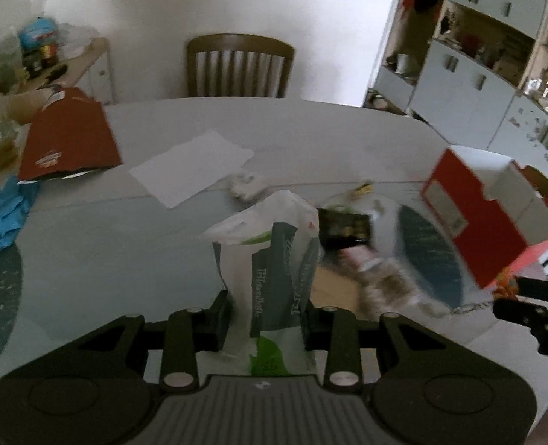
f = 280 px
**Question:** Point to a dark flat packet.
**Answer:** column 344, row 227

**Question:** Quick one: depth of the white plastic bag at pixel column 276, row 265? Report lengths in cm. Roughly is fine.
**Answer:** 12 cm

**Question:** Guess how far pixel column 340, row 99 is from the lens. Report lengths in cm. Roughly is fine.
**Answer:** 140 cm

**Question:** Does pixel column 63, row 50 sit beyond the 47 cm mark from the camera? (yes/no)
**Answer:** yes

